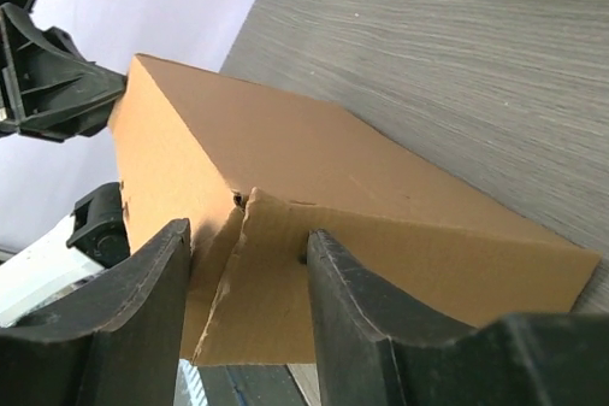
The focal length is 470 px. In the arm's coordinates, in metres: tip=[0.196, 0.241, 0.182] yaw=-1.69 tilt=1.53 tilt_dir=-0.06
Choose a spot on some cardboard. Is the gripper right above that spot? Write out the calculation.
Cardboard: pixel (265, 165)
Going straight down, the gripper lands at: (249, 233)
Error right in the picture ~ -0.001 m
Error up in the picture ~ 0.030 m
Picture right, in the arm's axes = (cos(yaw), sin(yaw)) = (cos(-1.69), sin(-1.69)) = (-0.119, -0.993)
Picture up, in the arm's axes = (-sin(yaw), cos(yaw)) = (0.993, -0.119)
Move = error right * picture right + error up * picture up = -0.001 * (-0.119, -0.993) + 0.030 * (0.993, -0.119) = (0.030, -0.003) m
Goal = tip + move = (0.196, 0.241) + (0.030, -0.003) = (0.226, 0.238) m
Length of the move = sqrt(0.030**2 + (-0.003)**2) = 0.030 m
Lined up (within 0.02 m)? 0.030 >= 0.02, so no
